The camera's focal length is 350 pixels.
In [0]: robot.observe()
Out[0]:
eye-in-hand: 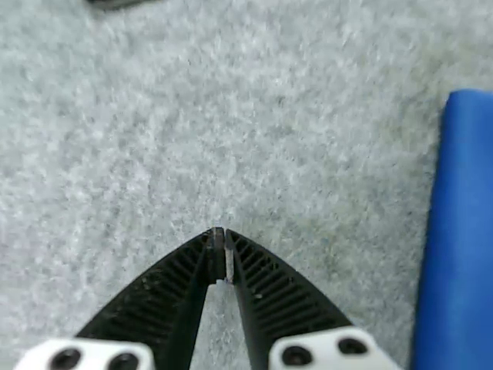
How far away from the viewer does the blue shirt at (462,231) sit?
134 mm
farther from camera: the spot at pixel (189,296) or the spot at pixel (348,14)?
the spot at pixel (348,14)
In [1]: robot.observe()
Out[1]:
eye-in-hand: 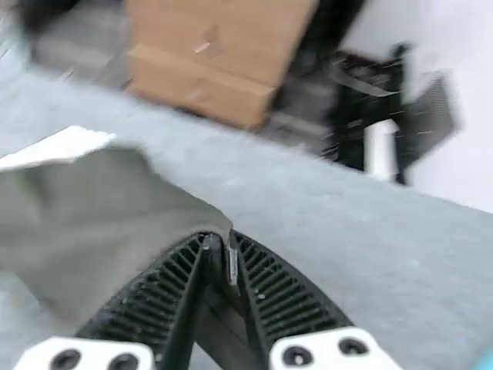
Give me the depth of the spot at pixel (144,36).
1028 mm
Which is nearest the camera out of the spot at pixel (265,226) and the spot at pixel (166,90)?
the spot at pixel (265,226)
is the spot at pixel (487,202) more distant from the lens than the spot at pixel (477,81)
no
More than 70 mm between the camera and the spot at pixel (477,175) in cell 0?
yes
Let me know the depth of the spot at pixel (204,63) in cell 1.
1079 mm
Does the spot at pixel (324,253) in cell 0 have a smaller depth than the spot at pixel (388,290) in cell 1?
yes
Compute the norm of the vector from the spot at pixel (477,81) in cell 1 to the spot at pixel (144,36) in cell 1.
880 mm
